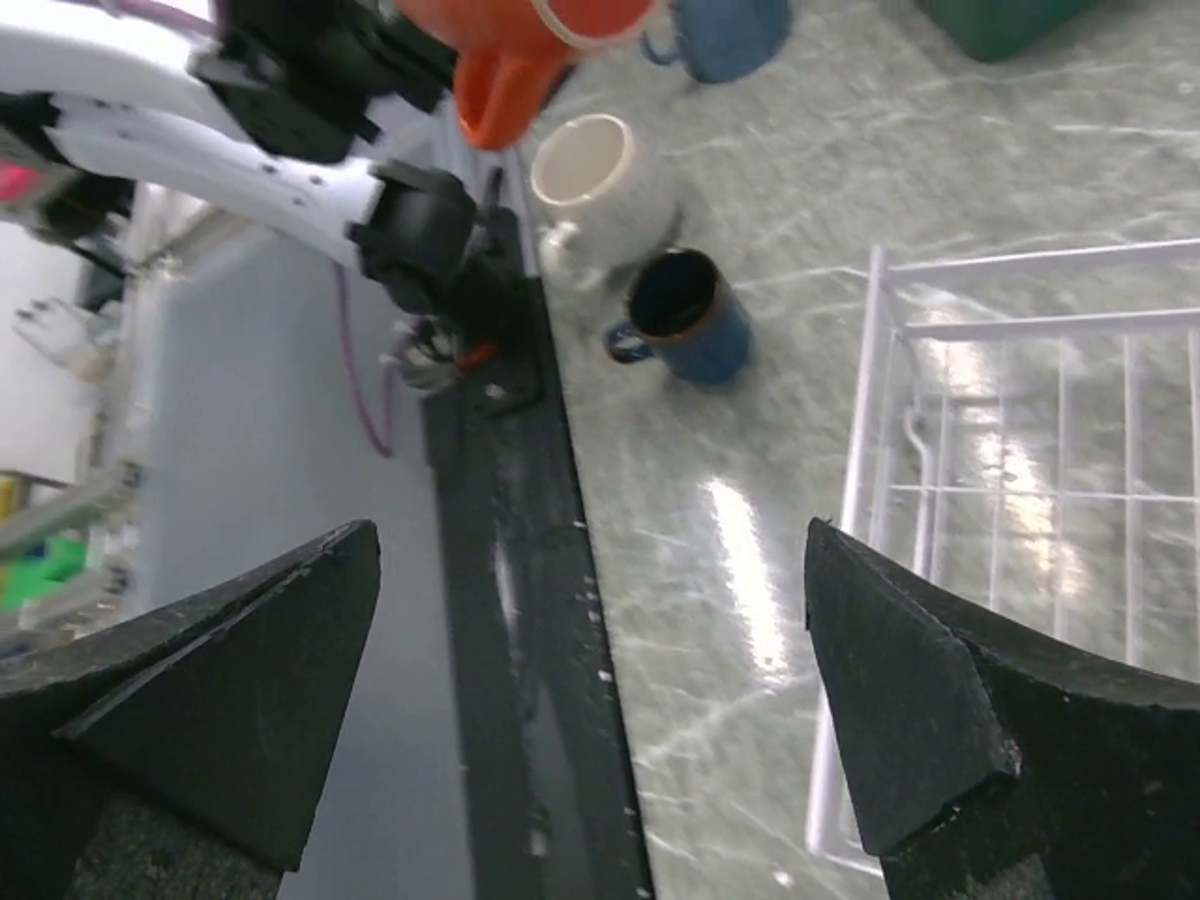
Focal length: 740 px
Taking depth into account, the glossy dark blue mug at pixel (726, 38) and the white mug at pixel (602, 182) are 152 mm apart.
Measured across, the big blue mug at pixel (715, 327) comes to 83 mm.
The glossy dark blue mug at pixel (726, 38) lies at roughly 559 mm from the camera.
